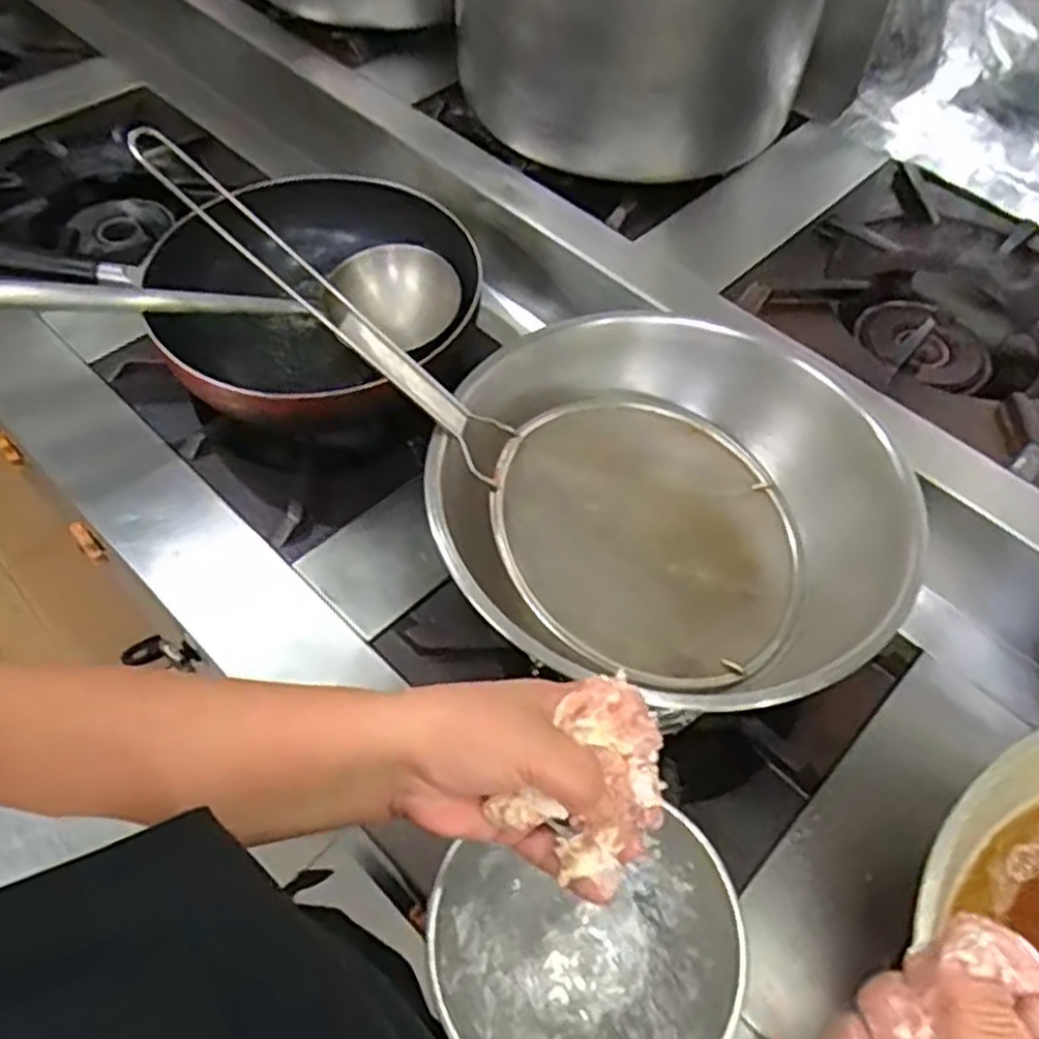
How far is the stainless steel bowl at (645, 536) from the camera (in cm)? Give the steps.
Edges: (424, 505), (926, 505)
Real size ≈ 35.5 cm
Size in pixels = 926 - 424 = 502 px
Focal length ≈ 810 px
Depth = focal length · real size / size in pixels = 810 · 35.5 / 502 = 57.3 cm
